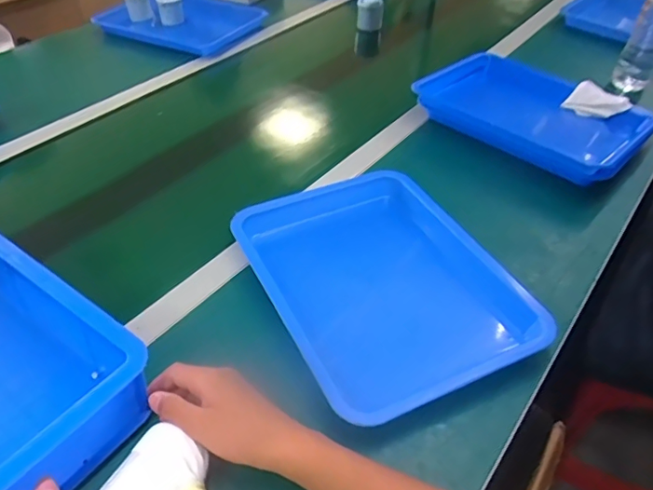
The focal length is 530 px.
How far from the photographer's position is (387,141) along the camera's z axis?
98.7cm

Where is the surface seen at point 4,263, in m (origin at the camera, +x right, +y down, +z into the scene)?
(-0.334, 0.019, 0.537)

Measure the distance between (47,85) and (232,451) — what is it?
3.561 ft

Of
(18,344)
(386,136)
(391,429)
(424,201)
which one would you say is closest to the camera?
(391,429)

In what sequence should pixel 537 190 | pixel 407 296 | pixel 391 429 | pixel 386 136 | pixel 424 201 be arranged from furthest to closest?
pixel 386 136 > pixel 537 190 > pixel 424 201 > pixel 407 296 > pixel 391 429

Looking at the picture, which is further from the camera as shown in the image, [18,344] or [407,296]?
[407,296]

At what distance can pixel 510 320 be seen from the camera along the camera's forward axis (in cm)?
59.0

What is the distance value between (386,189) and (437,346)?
243 millimetres

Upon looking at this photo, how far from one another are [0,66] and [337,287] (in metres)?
0.979

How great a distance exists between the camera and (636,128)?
89.9 cm

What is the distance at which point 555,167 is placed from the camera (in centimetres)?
80.2

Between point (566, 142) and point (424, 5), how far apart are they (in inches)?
42.49

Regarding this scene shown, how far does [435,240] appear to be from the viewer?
0.690m

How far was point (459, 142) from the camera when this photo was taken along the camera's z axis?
2.912 feet

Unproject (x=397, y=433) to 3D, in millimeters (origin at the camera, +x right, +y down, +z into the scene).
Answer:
(66, 177, 501)

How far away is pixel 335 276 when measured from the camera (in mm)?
676

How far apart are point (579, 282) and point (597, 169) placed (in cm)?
19.3

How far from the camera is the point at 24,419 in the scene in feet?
1.634

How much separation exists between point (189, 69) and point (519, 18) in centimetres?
85.4

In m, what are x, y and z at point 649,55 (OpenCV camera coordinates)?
(0.596, -0.350, 1.006)

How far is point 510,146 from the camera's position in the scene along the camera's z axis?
83.0 cm

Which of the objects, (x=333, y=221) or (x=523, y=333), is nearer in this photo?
(x=523, y=333)

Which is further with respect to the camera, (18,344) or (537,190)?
(537,190)
